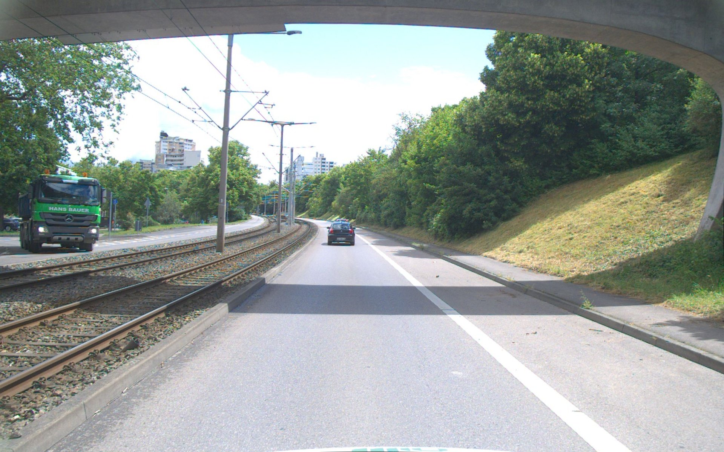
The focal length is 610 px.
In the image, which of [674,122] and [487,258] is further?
[674,122]

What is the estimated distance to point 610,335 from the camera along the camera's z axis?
8.87 metres

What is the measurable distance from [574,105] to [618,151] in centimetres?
305

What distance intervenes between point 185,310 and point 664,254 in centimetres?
1197

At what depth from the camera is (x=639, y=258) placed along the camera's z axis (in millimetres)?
16339

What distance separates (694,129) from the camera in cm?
2472

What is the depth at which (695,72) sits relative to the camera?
16.9 metres

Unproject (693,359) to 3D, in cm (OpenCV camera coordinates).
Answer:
(387, 156, 724)

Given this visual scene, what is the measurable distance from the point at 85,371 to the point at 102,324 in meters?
3.16

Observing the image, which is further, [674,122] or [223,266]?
[674,122]

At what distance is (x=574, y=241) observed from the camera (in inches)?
854

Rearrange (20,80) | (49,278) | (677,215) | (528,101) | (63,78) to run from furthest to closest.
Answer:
(528,101)
(63,78)
(20,80)
(677,215)
(49,278)

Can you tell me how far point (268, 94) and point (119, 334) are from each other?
2132cm

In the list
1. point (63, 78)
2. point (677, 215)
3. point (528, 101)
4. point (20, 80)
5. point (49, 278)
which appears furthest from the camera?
point (528, 101)

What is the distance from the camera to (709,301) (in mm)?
10595

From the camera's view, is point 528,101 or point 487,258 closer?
point 487,258

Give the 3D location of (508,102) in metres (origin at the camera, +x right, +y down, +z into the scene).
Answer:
(7.17, -5.83, 31.06)

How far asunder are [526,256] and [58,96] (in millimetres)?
21121

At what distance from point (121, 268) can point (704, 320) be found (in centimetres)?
1530

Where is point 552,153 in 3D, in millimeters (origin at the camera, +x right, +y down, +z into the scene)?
(9497, -3367, 31355)

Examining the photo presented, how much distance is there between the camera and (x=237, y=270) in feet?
66.7

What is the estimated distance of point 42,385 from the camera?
19.4ft

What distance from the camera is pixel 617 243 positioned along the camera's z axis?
19.5 meters
